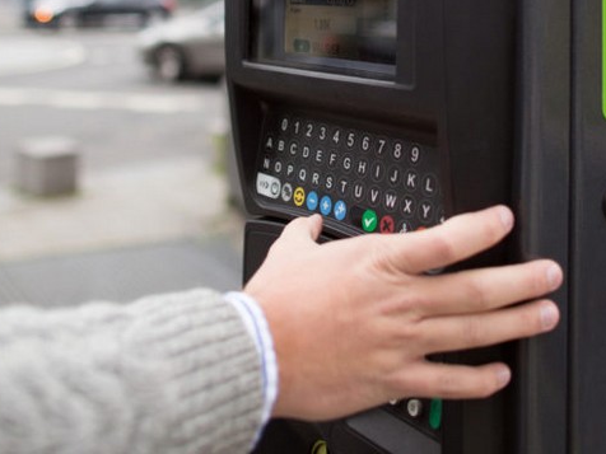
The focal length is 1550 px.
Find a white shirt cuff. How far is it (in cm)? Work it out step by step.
Location: (262, 347)
Opposite edges: (246, 294), (260, 435)
Apparent size = sqrt((260 - 246)^2 + (435 - 294)^2) = 142 px
Actual size ≈ 9.0 cm
Depth = focal length * actual size / apparent size = 1550 * 9.0 / 142 = 98.2 cm
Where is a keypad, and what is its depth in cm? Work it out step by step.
Location: (349, 174)
Opposite edges: (261, 150), (441, 199)
Apparent size = sqrt((441 - 261)^2 + (199 - 150)^2) = 187 px
Actual size ≈ 13.8 cm
Depth = focal length * actual size / apparent size = 1550 * 13.8 / 187 = 114.4 cm
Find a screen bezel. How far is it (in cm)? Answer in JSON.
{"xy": [331, 62], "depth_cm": 113.2}
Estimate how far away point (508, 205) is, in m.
1.04
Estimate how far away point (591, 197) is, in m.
1.05
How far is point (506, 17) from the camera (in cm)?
102.1
